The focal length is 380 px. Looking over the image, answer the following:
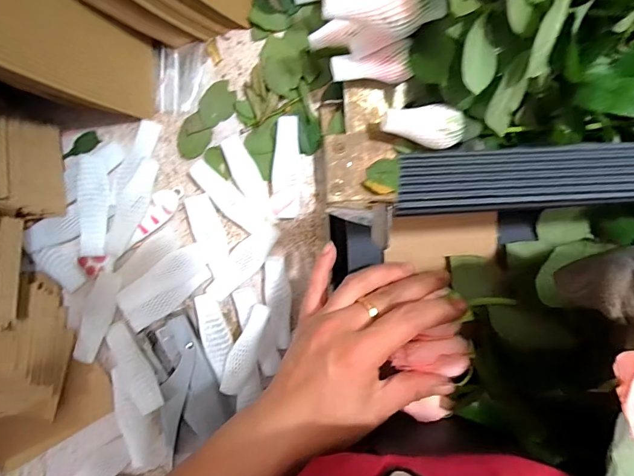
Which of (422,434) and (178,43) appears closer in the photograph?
(422,434)

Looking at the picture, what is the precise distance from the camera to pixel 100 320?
33.2 centimetres

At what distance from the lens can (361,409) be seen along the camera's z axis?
0.732ft

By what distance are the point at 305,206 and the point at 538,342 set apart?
0.21 metres

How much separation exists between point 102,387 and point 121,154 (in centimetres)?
22.4

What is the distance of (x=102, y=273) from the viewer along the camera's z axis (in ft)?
1.07

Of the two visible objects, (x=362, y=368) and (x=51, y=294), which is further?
(x=51, y=294)

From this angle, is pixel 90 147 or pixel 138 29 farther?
pixel 90 147

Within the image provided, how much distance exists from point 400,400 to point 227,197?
8.55 inches

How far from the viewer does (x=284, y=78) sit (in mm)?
344

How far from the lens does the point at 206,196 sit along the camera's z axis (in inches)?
13.42

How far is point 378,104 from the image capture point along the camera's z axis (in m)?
0.34

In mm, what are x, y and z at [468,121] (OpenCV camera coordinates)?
(122, -95, 321)

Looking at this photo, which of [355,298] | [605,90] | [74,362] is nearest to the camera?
[355,298]

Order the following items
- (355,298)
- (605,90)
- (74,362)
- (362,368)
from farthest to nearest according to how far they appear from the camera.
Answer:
(74,362) > (605,90) > (355,298) > (362,368)

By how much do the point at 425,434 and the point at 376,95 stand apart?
0.27 metres

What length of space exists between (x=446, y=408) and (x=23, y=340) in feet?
1.07

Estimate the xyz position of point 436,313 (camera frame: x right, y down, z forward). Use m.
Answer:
(0.069, 0.044, 0.227)

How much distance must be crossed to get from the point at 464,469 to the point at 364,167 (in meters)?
0.24

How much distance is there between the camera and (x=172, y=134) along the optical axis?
348 mm

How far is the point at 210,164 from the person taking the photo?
342mm

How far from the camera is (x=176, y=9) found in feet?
0.98

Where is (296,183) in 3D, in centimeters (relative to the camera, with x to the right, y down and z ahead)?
(-2.0, -5.1, 35.5)
